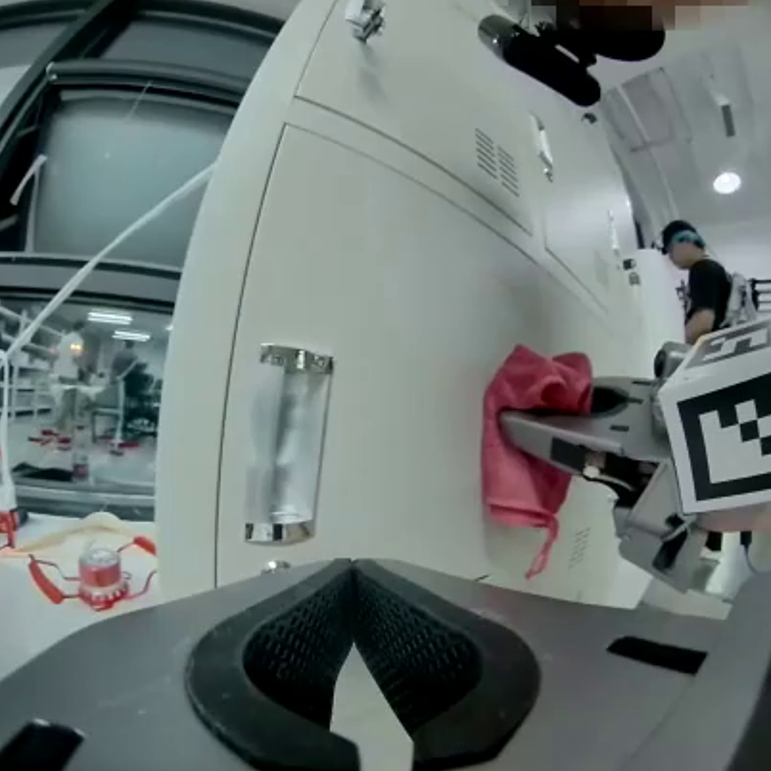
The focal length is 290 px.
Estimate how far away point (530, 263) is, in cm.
24.5
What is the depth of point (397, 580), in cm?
8.8
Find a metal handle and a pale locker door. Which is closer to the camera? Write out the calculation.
Metal handle: at (290, 442), depth ≈ 15.4 cm
Pale locker door: at (396, 294), depth ≈ 17.6 cm
Comparison: 15.4 < 17.6
Answer: metal handle
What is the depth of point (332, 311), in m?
0.158
